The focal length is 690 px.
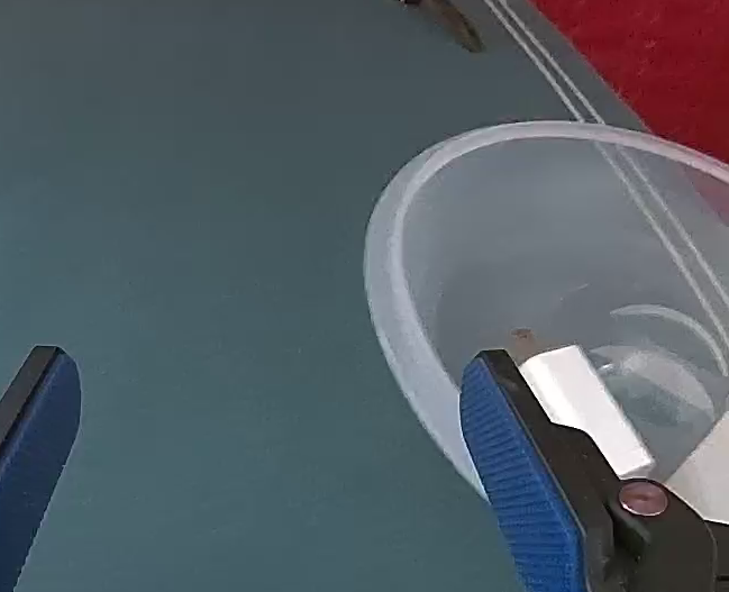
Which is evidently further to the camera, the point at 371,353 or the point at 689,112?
the point at 689,112

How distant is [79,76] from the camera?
12.66 inches

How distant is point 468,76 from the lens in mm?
402

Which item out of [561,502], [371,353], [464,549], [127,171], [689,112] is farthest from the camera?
[689,112]

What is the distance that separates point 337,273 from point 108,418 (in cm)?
9.9

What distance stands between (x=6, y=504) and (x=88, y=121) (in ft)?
0.825

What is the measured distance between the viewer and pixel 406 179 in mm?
238

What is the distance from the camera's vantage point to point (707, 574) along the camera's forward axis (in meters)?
0.067

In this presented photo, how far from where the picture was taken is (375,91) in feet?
1.202

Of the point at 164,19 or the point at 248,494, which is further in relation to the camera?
the point at 164,19

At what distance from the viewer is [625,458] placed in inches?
6.53

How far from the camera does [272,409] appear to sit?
0.197 meters

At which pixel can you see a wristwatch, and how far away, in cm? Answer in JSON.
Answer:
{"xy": [422, 5], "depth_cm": 48.0}

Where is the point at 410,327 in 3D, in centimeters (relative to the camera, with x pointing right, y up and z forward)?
(1.2, -0.8, 18.2)

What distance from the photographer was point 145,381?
0.637ft

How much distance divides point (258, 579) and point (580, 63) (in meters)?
0.418

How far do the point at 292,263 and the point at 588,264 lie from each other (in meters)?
0.123

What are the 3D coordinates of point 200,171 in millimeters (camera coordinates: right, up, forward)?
(-68, 51, 278)
